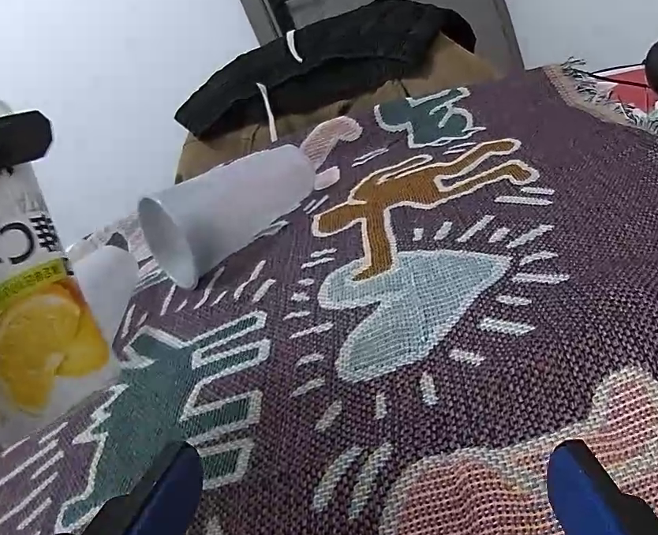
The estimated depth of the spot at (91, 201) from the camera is 1837 mm.
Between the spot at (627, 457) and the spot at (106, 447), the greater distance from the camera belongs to the spot at (106, 447).
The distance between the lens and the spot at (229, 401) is 235 mm.
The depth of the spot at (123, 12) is 1502 mm.
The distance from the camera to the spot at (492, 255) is 253 mm.
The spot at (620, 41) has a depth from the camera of 899 mm.
